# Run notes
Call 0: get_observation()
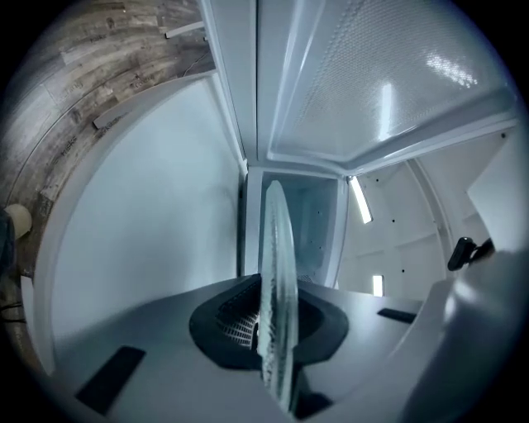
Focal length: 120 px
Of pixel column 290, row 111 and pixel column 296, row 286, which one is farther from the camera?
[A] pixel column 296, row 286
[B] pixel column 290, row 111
B

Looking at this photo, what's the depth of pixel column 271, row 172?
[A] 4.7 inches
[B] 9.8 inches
B

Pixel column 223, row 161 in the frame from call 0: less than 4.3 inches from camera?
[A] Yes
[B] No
B

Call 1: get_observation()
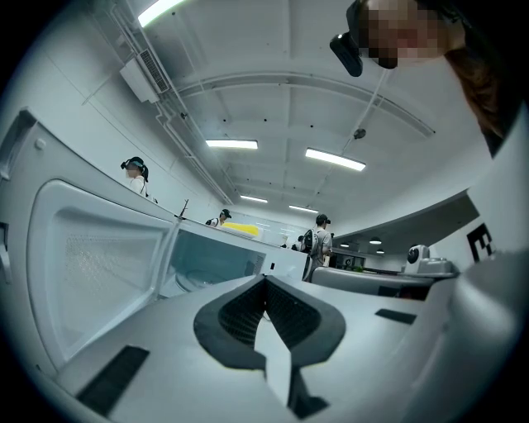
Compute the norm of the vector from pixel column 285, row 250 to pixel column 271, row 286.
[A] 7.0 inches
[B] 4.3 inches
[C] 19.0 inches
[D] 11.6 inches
D

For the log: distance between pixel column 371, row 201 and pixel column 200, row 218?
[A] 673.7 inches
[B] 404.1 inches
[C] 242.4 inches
C

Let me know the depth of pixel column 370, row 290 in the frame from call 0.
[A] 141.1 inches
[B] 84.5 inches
B

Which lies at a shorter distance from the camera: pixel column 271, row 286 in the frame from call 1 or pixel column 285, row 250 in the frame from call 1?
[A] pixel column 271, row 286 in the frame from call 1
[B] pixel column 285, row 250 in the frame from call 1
A

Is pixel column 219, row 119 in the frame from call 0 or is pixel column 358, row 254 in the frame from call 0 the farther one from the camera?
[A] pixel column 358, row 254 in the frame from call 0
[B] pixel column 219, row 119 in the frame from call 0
A

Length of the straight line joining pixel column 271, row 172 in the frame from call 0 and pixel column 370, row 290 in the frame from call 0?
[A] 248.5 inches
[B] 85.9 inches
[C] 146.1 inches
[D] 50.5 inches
C

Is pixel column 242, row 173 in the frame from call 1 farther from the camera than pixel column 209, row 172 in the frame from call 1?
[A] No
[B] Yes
B

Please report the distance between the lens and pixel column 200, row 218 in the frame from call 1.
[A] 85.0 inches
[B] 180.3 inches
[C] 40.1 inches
B

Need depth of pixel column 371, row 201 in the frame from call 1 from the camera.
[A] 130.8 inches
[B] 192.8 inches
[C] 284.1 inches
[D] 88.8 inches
A

